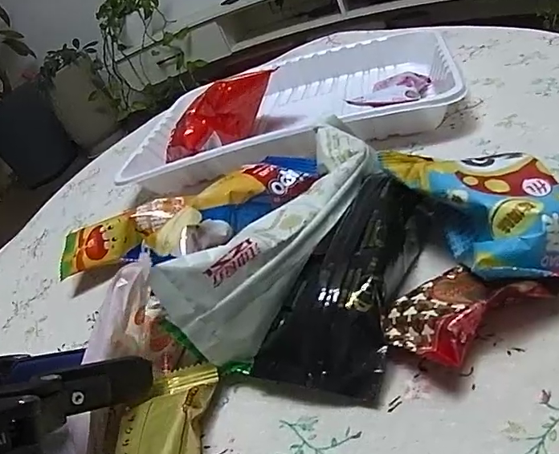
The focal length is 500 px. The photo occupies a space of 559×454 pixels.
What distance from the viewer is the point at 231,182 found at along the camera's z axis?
0.912ft

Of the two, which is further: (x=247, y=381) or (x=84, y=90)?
(x=84, y=90)

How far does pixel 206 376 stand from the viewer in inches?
7.86

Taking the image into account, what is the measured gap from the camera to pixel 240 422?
0.180 meters

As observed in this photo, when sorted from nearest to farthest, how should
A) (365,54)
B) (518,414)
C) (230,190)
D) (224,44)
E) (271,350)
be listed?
(518,414)
(271,350)
(230,190)
(365,54)
(224,44)

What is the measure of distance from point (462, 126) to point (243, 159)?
0.487 feet

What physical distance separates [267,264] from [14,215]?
96.65 inches

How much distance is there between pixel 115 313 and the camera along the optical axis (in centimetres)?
20.1

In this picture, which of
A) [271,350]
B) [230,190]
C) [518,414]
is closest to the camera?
[518,414]

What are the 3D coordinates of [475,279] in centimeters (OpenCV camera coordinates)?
(7.6, 1.8, 18.0)

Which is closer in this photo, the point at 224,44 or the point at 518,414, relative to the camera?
the point at 518,414

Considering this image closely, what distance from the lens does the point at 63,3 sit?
207.9cm

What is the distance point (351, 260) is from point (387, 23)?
6.405 ft

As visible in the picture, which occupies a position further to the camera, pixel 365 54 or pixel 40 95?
pixel 40 95

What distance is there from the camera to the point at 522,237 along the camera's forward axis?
0.166m

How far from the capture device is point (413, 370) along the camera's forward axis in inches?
6.74

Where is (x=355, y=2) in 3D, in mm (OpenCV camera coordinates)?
(292, -955, 1887)

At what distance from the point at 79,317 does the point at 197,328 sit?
0.146 m

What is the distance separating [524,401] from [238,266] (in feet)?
0.384

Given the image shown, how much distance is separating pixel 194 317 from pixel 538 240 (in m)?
0.135

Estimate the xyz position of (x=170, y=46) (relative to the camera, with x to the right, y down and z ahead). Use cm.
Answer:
(-46.6, -81.5, 203.4)

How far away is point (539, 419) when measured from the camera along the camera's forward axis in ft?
0.444

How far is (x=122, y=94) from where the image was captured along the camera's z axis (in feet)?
7.106
